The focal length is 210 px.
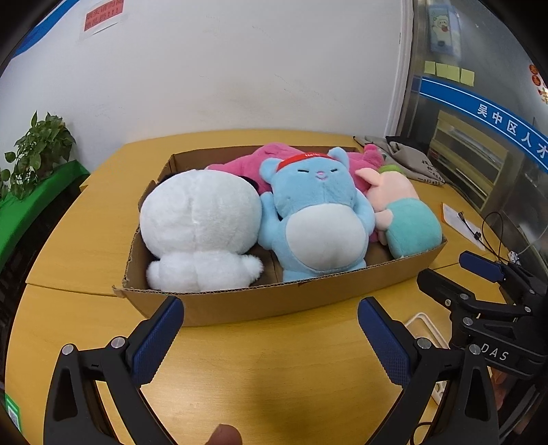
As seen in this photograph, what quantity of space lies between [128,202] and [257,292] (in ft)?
1.35

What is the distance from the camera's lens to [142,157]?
0.61m

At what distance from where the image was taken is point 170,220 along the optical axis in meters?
0.21

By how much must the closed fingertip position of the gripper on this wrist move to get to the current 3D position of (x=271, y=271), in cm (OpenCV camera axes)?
(0.2, 1.8, 16.6)

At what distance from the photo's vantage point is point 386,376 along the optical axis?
19.2 cm

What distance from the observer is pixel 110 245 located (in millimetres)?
314

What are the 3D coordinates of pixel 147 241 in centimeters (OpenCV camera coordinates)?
(-14.8, 0.8, 22.4)

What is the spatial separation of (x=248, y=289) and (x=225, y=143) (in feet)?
2.16

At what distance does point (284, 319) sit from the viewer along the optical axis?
25.1cm

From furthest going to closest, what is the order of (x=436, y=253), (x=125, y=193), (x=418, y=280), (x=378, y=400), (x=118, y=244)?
(x=125, y=193), (x=118, y=244), (x=436, y=253), (x=378, y=400), (x=418, y=280)

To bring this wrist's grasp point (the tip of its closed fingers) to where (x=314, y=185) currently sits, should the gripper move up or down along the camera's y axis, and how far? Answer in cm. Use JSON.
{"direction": "up", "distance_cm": 9.4}

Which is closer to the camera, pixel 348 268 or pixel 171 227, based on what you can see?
pixel 171 227

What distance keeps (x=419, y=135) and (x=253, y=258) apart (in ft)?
3.66

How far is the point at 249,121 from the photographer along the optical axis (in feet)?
2.72

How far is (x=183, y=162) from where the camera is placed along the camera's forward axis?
42.5cm

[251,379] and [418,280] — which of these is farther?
[251,379]

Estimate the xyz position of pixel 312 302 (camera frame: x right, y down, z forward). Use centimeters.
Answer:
(5.0, 8.0, 24.0)

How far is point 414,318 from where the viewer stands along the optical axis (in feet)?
0.80

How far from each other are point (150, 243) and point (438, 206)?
72.9 cm

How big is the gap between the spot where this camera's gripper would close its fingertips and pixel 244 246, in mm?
129

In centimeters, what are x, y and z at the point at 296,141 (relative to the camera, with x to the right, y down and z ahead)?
(9.8, -36.0, 75.2)

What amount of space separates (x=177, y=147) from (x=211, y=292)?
2.257 ft

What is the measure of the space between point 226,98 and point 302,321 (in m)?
0.87

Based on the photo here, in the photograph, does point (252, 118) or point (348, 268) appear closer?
point (348, 268)

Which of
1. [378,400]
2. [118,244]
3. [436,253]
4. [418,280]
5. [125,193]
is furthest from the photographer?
[125,193]

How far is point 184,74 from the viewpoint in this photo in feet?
2.05

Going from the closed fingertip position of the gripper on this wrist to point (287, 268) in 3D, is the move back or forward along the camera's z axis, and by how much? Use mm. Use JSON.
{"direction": "forward", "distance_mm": 132}
